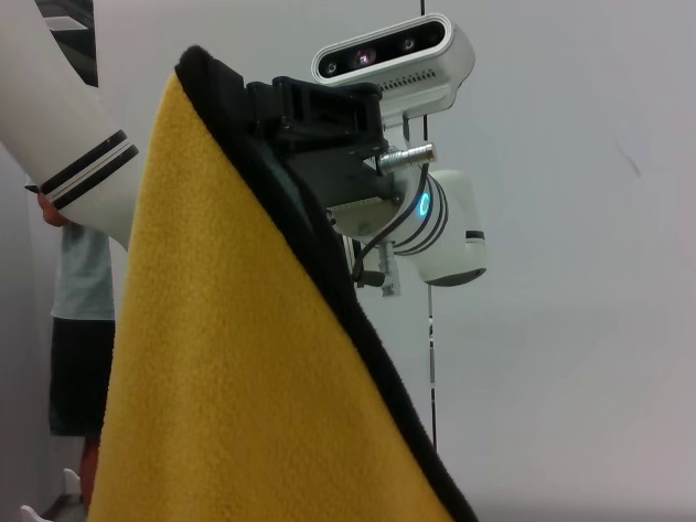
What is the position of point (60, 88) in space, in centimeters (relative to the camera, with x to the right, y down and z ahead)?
(-18.7, -11.2, 44.0)

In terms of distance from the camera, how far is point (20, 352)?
6.931ft

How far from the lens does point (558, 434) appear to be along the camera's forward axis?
0.772 m

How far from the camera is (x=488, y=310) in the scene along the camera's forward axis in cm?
76.7

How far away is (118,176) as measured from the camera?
0.459 meters

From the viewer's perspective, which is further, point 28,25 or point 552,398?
point 552,398

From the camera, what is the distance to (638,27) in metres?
0.722

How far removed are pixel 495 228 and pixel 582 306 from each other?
0.131 metres

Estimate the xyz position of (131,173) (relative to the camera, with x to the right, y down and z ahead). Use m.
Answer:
(-0.149, -0.060, 0.467)

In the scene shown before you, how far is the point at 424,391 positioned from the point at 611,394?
0.212 metres

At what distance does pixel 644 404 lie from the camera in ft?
2.495

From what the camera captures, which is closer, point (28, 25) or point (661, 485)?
point (28, 25)

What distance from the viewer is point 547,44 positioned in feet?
2.408

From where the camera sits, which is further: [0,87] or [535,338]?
[535,338]

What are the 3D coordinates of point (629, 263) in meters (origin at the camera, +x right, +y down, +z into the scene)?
(0.312, 0.002, 0.743)

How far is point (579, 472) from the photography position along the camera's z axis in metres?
0.775

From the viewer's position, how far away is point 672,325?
74.7 cm

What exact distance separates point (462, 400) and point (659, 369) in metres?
0.221

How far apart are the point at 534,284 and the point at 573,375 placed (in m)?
0.114

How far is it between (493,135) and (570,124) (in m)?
0.083

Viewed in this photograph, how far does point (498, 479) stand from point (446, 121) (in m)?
0.421
